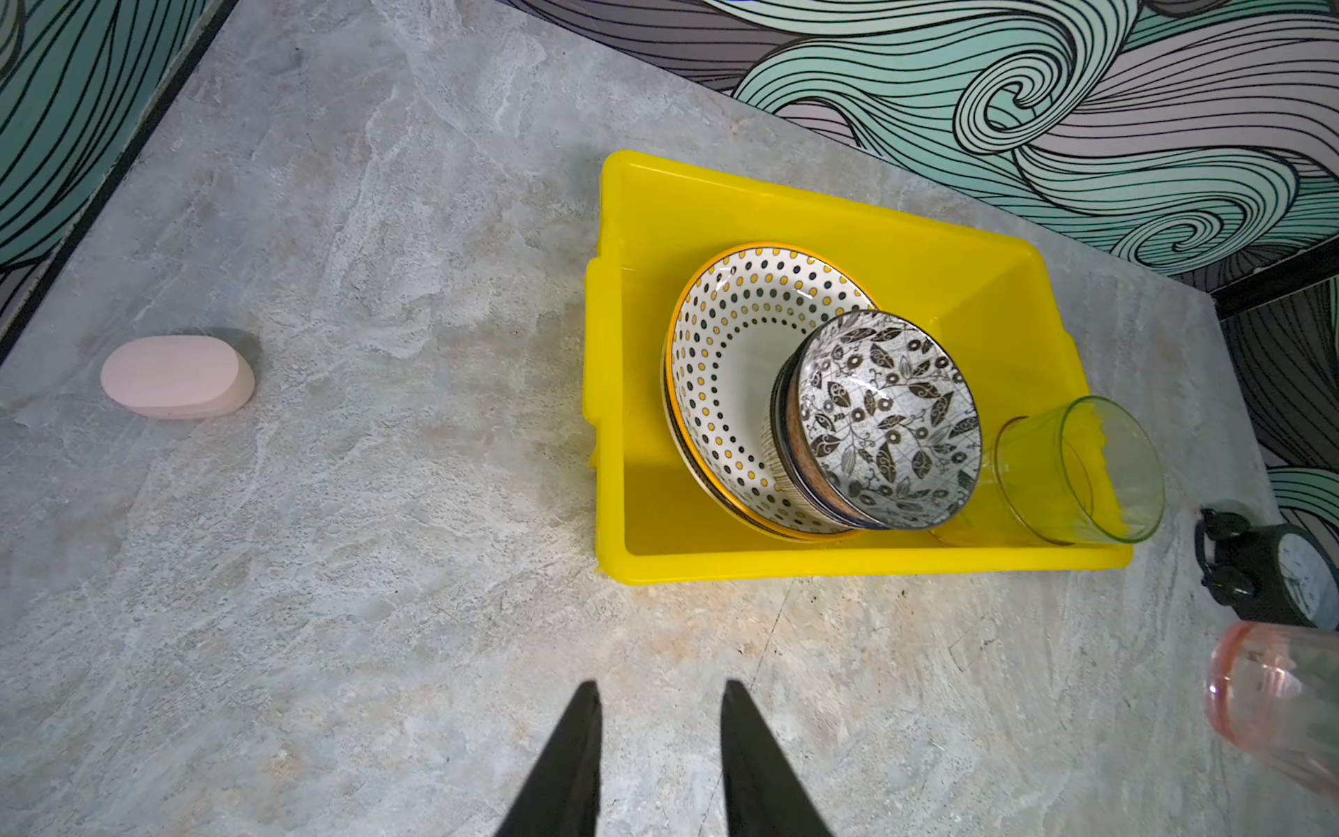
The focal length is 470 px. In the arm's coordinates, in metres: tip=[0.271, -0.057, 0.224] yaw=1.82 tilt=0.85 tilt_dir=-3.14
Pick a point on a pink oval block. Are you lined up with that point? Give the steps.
Pink oval block: at (178, 376)
Going straight down, the gripper lands at: (561, 643)
Error right in the image ≈ -0.216 m
Error up in the image ≈ 0.130 m
Image right, in the arm's axes = (cos(yaw), sin(yaw)) = (cos(1.82), sin(1.82)) = (-0.247, 0.969)
Image up, in the arm's axes = (-sin(yaw), cos(yaw)) = (-0.969, -0.247)
Move = error right * image right + error up * image up = -0.216 * (-0.247, 0.969) + 0.130 * (-0.969, -0.247) = (-0.073, -0.241) m
Target = tip + move = (0.271, -0.057) + (-0.073, -0.241) = (0.198, -0.298) m
Length of the move = sqrt((-0.073)^2 + (-0.241)^2) = 0.252 m
Lined up (within 0.02 m)? 0.252 >= 0.02, so no
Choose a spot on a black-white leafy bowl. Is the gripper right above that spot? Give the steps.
Black-white leafy bowl: at (876, 425)
Going straight down, the gripper lands at: (561, 643)
Error right in the image ≈ 0.185 m
Error up in the image ≈ 0.122 m
Image right, in the arm's axes = (cos(yaw), sin(yaw)) = (cos(1.82), sin(1.82)) = (-0.247, 0.969)
Image up, in the arm's axes = (-sin(yaw), cos(yaw)) = (-0.969, -0.247)
Move = error right * image right + error up * image up = 0.185 * (-0.247, 0.969) + 0.122 * (-0.969, -0.247) = (-0.164, 0.149) m
Target = tip + move = (0.271, -0.057) + (-0.164, 0.149) = (0.107, 0.092) m
Length of the move = sqrt((-0.164)^2 + 0.149^2) = 0.222 m
Lined up (within 0.02 m)? 0.222 >= 0.02, so no
